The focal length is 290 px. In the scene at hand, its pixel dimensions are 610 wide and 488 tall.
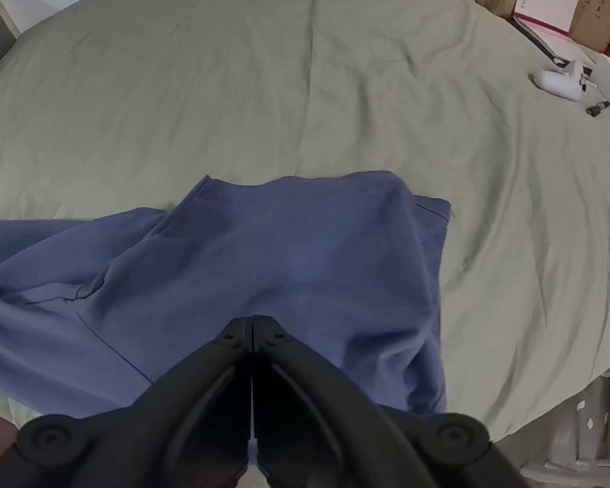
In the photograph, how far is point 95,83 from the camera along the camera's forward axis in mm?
288

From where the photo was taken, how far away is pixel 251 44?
0.30 meters

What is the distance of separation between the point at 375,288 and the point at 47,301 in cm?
25.0

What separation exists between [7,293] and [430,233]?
14.38 inches

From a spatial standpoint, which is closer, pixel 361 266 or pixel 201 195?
pixel 361 266

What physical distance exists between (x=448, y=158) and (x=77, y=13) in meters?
0.99

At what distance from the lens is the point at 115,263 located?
171 mm

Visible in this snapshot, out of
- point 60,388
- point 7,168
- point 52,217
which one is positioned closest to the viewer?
point 60,388

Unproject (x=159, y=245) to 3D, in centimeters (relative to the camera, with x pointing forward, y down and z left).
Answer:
(17.6, 0.3, 9.6)

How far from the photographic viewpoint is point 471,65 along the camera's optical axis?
0.959 ft

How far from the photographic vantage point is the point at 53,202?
0.708ft

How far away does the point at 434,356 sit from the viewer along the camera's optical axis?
6.71 inches

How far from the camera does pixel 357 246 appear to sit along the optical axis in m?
0.19

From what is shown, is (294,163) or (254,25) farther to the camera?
(254,25)

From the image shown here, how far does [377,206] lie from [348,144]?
0.08m

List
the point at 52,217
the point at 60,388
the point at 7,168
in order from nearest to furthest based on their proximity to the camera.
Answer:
the point at 60,388
the point at 52,217
the point at 7,168

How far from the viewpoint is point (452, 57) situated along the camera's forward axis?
29.5 centimetres

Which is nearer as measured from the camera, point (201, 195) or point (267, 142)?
point (201, 195)

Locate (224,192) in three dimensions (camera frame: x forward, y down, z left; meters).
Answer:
(0.213, -0.039, 0.062)

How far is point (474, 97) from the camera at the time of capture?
0.27 meters

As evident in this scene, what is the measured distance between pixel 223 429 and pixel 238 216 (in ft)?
0.46

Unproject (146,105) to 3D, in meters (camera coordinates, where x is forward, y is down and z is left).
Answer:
(0.262, -0.153, 0.175)

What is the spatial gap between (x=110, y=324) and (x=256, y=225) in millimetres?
126
